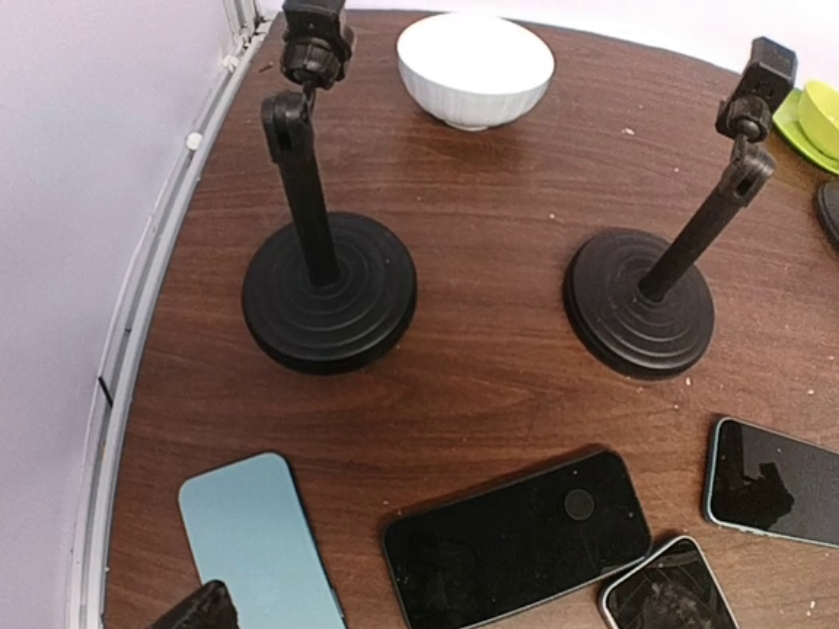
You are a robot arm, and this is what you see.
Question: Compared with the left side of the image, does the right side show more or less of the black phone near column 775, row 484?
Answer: more

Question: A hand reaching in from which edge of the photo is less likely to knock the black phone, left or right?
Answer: left

